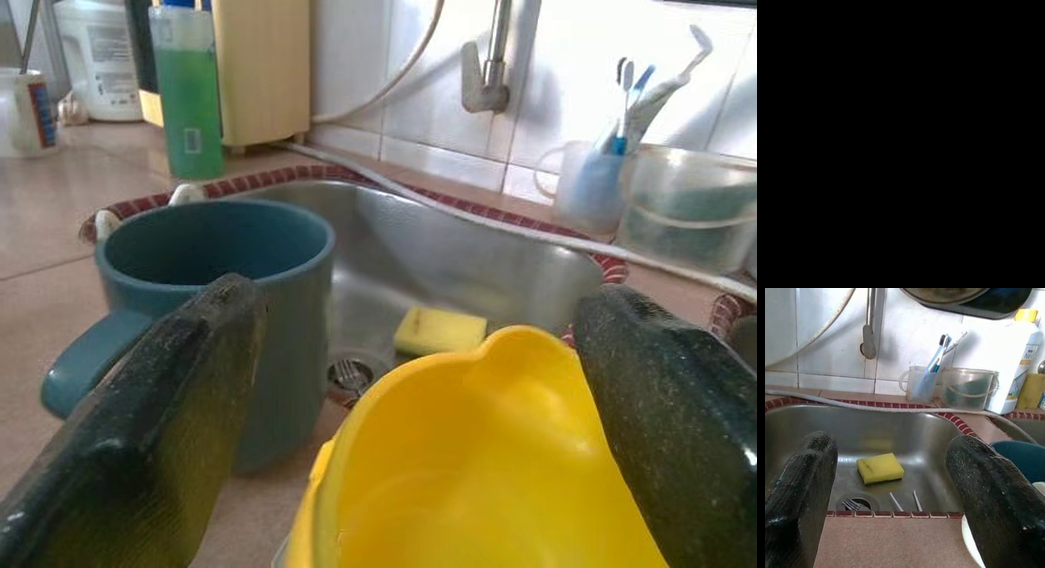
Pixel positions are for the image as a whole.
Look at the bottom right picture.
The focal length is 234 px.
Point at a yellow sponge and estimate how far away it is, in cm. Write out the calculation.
Position in the image: (880, 468)
Opposite edges: (858, 472), (900, 465)
Span in the image = sqrt((900 - 858)^2 + (472 - 465)^2) = 43 px
Actual span: about 10.0 cm
Distance from the camera = focal length * actual span / span in the image = 234 * 10.0 / 43 = 54.4 cm
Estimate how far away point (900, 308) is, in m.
0.532
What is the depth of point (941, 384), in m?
0.546
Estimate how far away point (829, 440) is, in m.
0.099
